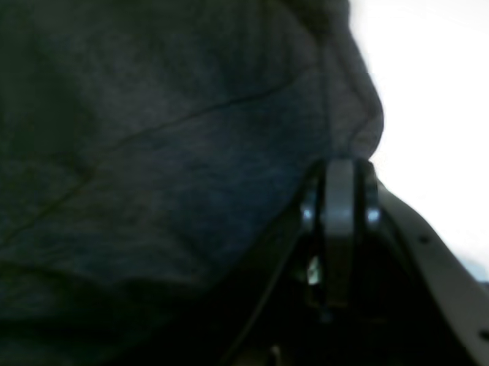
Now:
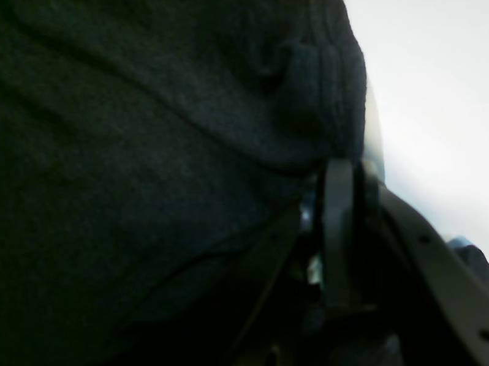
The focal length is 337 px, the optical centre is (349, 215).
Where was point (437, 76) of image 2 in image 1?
[461, 31]
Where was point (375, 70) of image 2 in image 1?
[388, 13]
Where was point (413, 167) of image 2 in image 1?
[422, 136]
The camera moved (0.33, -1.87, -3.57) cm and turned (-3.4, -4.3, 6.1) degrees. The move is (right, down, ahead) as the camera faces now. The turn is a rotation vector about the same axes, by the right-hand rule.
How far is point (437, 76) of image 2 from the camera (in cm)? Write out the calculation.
Match in image 1: (461, 31)
Lens distortion: small
With the camera's turn undone = (461, 31) rotated by (3.4, 4.3, -6.1) degrees = (472, -14)
Parallax in y = -14 − 76 = -90 px
Pixels from centre = -14 − 215 = -229 px
Depth = (focal length × move down − pixels from centre × move ahead) / parallax = (337 × (-1.87) − (-229) × (-3.57)) / (-90) = (-630.19 − 817.53) / (-90) = -1447.72 / (-90) = 16.1 cm
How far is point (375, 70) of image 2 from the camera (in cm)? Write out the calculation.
Match in image 1: (388, 13)
Lens distortion: small
With the camera's turn undone = (388, 13) rotated by (3.4, 4.3, -6.1) degrees = (392, -22)
Parallax in y = -22 − 70 = -92 px
Pixels from centre = -22 − 215 = -237 px
Depth = (focal length × move down − pixels from centre × move ahead) / parallax = (337 × (-1.87) − (-237) × (-3.57)) / (-92) = (-630.19 − 846.09) / (-92) = -1476.28 / (-92) = 16.0 cm
